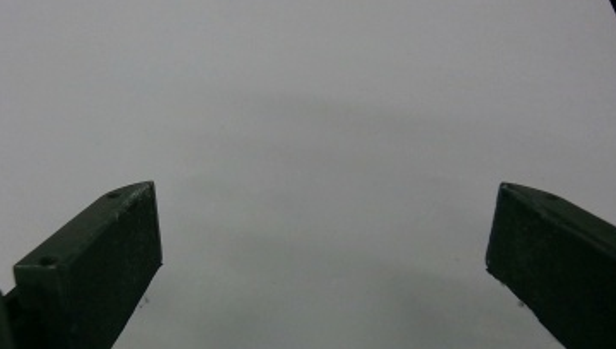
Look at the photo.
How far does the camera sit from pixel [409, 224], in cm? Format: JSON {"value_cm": 13.2}
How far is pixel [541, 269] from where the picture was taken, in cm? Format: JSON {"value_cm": 7.9}
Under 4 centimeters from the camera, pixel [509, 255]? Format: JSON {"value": false}
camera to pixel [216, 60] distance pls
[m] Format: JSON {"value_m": 0.174}
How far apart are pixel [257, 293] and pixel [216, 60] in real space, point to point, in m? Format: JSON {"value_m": 0.111}
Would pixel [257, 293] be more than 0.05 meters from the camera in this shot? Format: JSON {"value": true}
